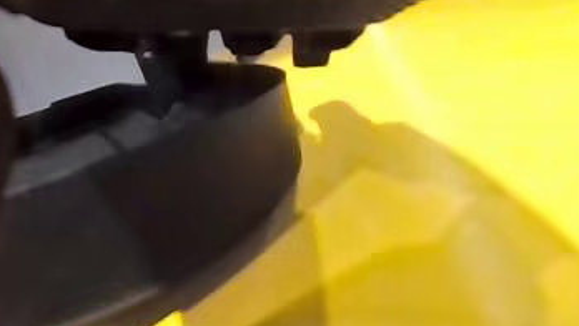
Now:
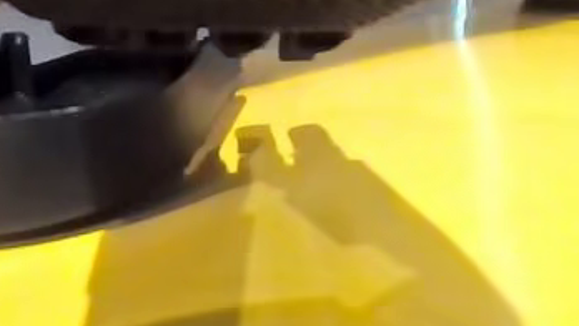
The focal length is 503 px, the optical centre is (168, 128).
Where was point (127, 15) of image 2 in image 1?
on the gripper
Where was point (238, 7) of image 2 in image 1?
on the gripper
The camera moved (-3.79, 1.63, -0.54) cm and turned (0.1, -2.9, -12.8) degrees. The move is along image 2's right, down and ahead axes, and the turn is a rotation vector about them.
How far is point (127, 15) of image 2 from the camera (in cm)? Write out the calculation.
Match in image 1: it moves with the camera, so can't triangulate
Estimated depth ≈ 7.0 cm
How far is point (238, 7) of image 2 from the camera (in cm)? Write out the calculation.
Match in image 1: it moves with the camera, so can't triangulate
Estimated depth ≈ 6.8 cm
